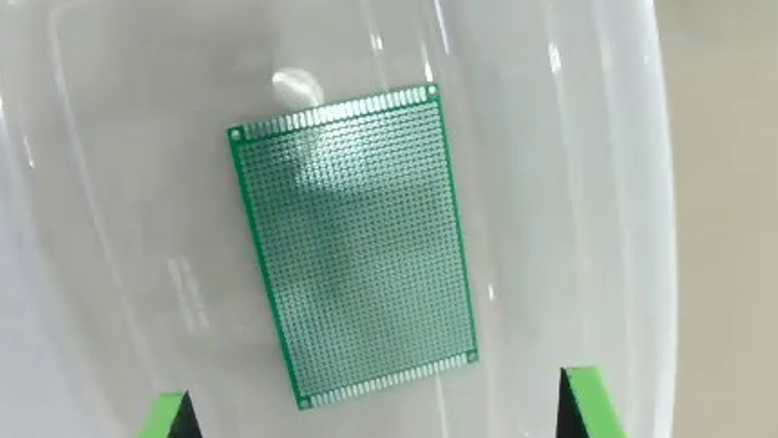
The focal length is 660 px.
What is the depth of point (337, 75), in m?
0.238
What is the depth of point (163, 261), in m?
0.242
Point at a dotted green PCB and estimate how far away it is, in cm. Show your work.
Location: (348, 187)
Opposite edges: (261, 269), (458, 223)
Size in pixels = √((458 − 261)² + (269 − 223)²) = 202 px
Real size ≈ 8.0 cm
Distance = focal length × real size ÷ size in pixels = 660 × 8.0 ÷ 202 = 26.1 cm
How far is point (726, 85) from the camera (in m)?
0.274
